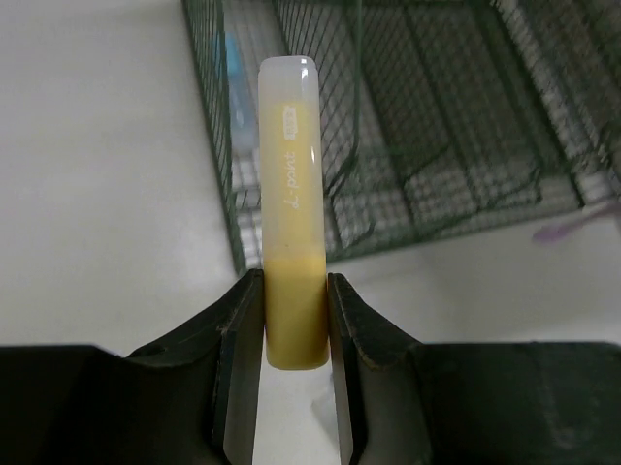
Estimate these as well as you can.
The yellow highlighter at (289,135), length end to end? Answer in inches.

My estimate is 4.6 in.

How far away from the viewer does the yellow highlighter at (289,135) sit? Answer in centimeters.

Roughly 14.4 cm.

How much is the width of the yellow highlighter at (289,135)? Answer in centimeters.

My estimate is 2.3 cm.

